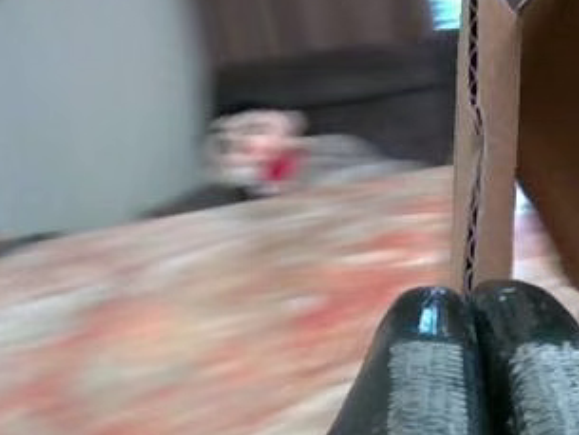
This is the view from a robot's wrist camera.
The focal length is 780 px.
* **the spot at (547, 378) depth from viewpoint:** 0.065 metres
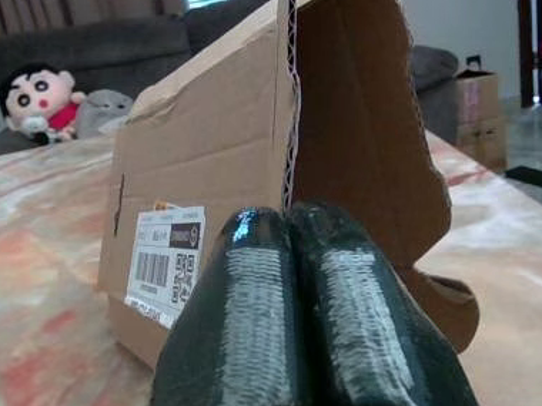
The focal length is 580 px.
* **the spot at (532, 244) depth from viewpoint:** 0.381 metres
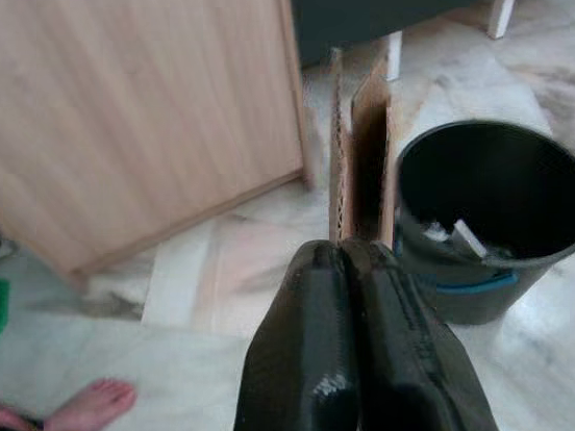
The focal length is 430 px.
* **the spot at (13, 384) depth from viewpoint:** 0.820 metres
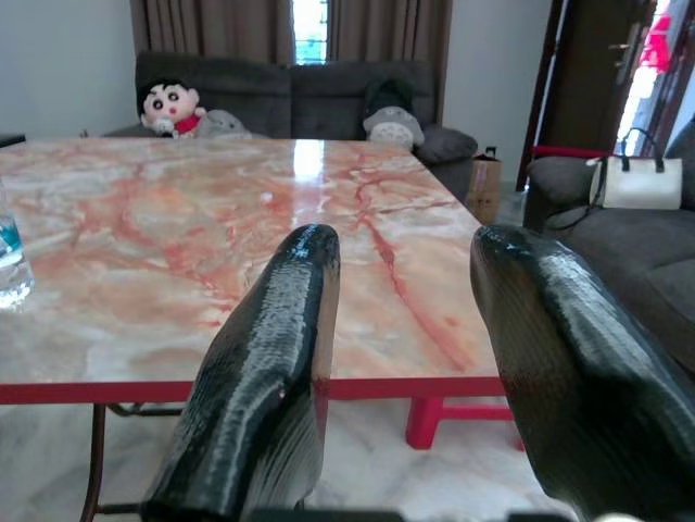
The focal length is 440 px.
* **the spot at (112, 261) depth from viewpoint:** 0.418 metres
